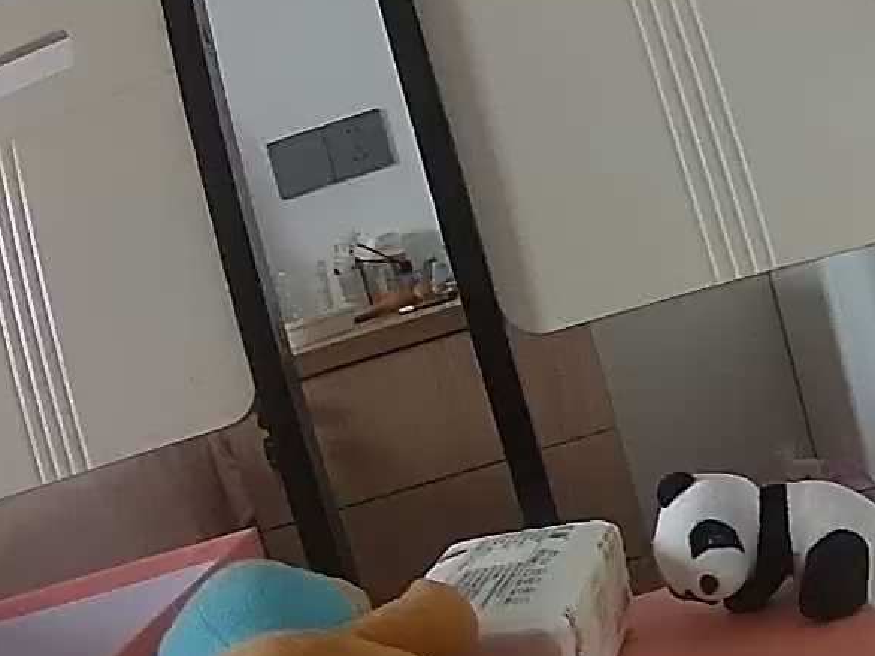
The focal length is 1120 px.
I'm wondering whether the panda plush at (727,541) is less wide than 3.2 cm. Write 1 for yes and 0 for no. 0
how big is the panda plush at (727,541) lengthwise 100 mm.
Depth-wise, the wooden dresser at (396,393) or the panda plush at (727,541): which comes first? The panda plush.
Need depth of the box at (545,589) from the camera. 446 mm.
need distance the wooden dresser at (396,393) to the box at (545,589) 725 mm.
